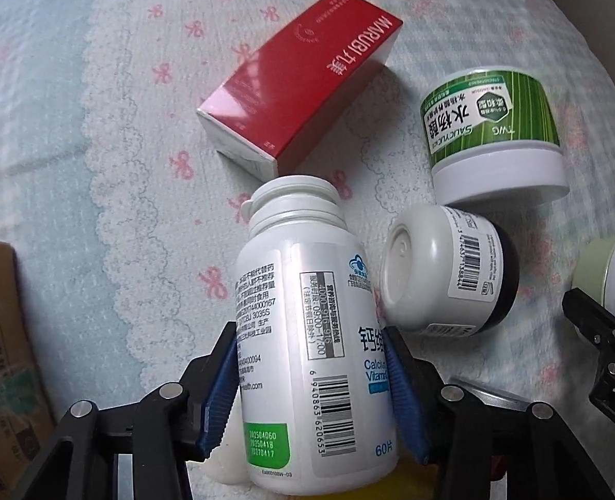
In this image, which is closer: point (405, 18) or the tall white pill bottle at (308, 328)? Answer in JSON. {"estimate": "tall white pill bottle at (308, 328)"}
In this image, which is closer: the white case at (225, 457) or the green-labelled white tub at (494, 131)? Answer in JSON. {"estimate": "green-labelled white tub"}
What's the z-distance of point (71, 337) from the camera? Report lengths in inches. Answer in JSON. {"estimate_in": 5.3}
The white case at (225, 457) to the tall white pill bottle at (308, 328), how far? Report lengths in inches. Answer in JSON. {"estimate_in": 3.6}
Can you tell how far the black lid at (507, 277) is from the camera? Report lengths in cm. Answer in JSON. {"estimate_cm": 10.4}
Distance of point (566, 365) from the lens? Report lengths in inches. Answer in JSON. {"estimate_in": 5.9}
